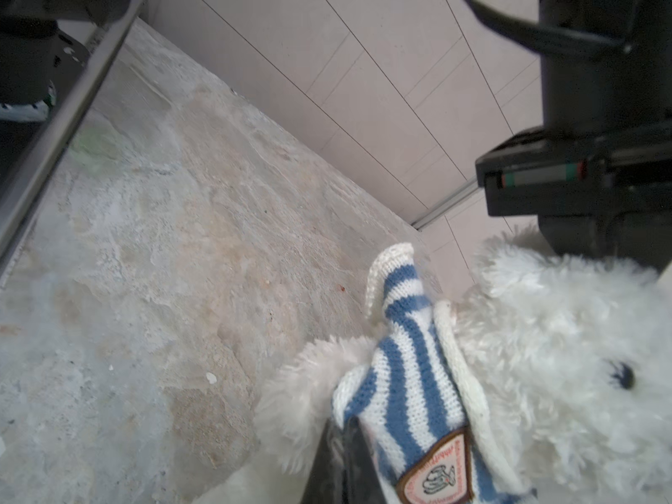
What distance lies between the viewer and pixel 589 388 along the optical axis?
0.101 m

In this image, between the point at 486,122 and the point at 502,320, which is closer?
the point at 502,320

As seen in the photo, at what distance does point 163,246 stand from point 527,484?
0.284 metres

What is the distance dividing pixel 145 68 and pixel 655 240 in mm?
463

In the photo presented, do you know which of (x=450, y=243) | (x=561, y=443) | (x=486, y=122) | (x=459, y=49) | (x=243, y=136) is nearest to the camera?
(x=561, y=443)

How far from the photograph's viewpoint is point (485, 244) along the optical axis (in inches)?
5.59

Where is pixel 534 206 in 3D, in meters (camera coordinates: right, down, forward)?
(0.091, -0.019, 0.131)

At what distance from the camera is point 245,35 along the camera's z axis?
0.480 metres

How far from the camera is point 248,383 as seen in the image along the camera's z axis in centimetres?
24.1

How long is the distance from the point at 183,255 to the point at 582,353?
0.281 meters

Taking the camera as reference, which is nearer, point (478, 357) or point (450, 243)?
point (478, 357)

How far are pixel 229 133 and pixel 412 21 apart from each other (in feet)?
1.199

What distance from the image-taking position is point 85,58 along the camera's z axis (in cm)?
28.8

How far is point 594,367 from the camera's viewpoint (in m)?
0.103

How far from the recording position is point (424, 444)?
0.312 ft

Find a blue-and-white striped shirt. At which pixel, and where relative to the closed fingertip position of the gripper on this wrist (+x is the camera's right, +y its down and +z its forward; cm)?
(410, 383), offset (2.8, -1.2, 0.8)

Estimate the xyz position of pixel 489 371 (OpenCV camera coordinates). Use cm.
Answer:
(6.0, 4.4, 10.8)

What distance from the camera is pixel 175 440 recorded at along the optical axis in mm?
185
